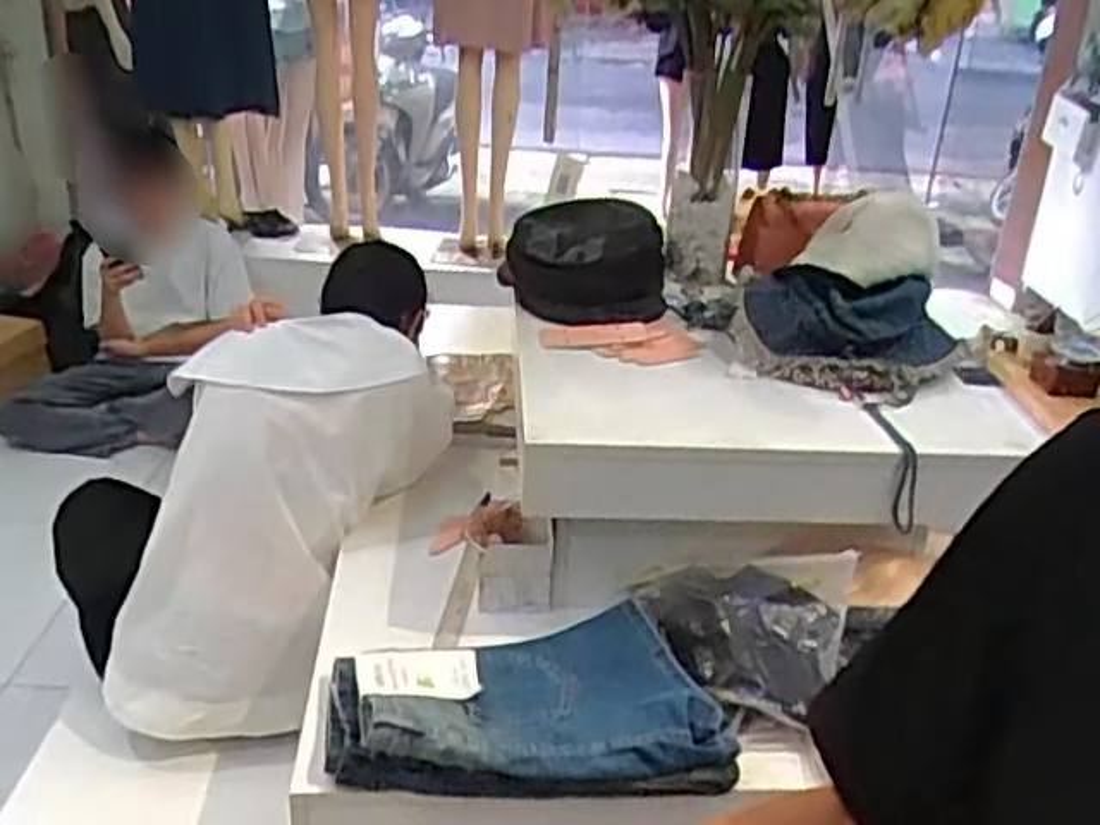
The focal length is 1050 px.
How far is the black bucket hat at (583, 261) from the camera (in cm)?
158.1
